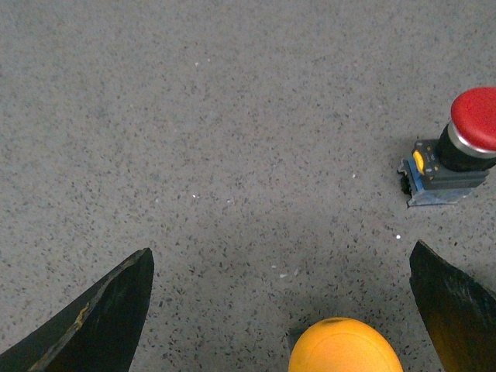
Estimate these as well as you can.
Input: Which side of the yellow cap located at (345, 347), left or right from the camera's view, is farther from the red button located at (471, 123) for a hand to reach in?
Output: left
Input: If this image were displayed mirrored, would the yellow cap located at (345, 347) show up on the right or left half?
Output: left
